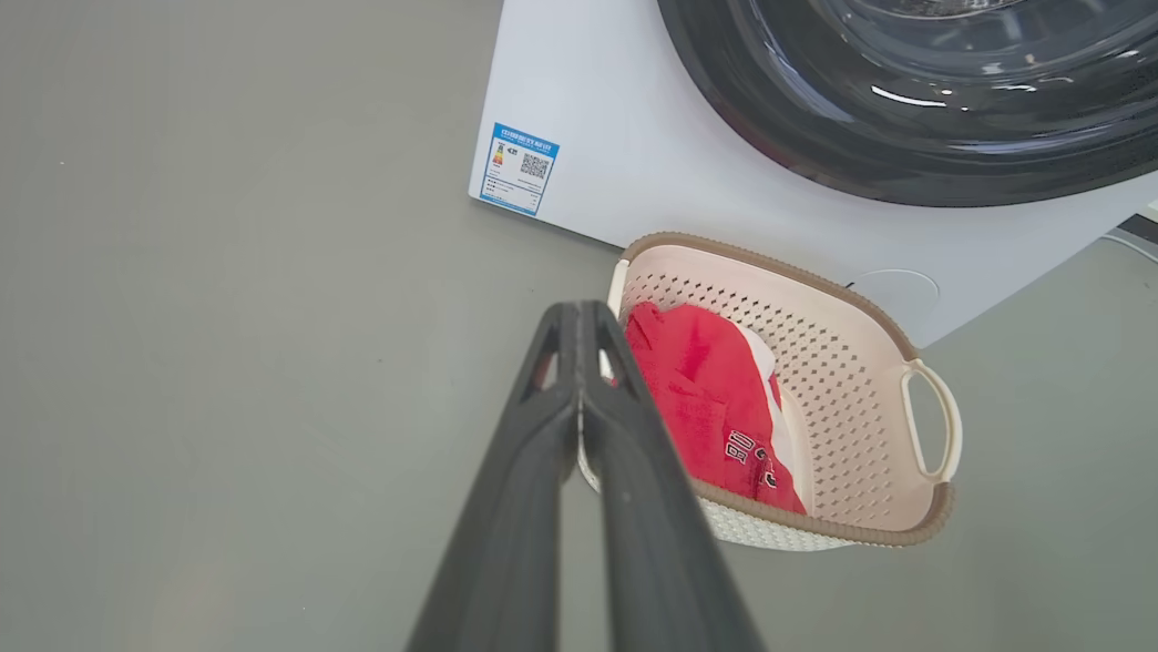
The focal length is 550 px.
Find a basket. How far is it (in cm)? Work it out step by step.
Position in the image: (877, 500)
Endpoints: (734, 248), (868, 543)
Size in pixels = √((868 - 734)² + (543 - 248)²) = 324 px
Actual size ≈ 30.3 cm
Depth = focal length · actual size / size in pixels = 550 · 30.3 / 324 = 51.4 cm
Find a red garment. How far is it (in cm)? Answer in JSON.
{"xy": [689, 345], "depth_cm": 61.6}
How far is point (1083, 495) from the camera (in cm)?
79.0
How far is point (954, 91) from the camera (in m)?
0.490
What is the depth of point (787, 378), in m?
0.688
